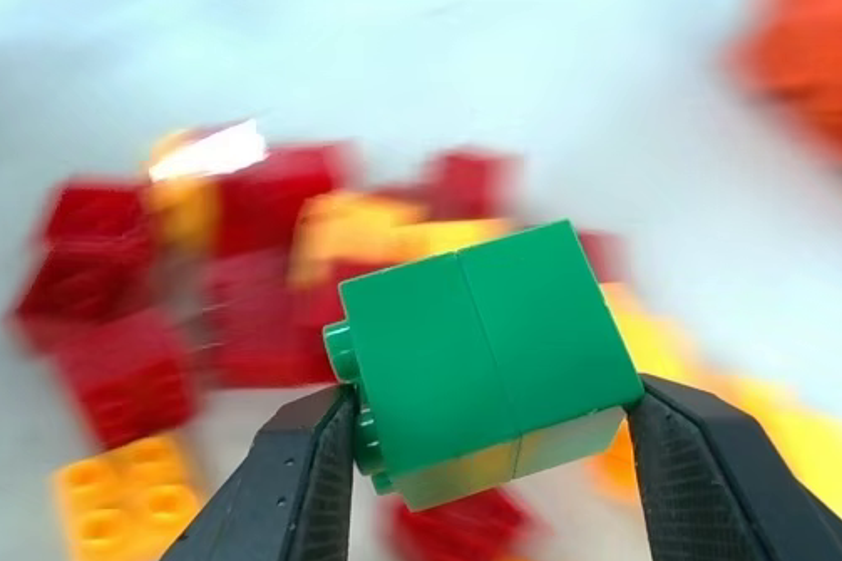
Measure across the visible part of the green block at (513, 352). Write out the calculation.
Actual size ≈ 3.9 cm
Endpoints: (360, 403), (612, 320)
Size in pixels = √((612 - 360)² + (403 - 320)²) = 265 px
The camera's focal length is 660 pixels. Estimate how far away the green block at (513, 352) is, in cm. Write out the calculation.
Depth = focal length · actual size / size in pixels = 660 · 3.9 / 265 = 9.7 cm
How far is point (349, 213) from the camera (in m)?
0.22
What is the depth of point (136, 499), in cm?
16.3
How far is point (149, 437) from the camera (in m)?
0.17
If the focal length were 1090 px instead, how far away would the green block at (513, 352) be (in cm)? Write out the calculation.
Depth = focal length · actual size / size in pixels = 1090 · 3.9 / 265 = 16.0 cm
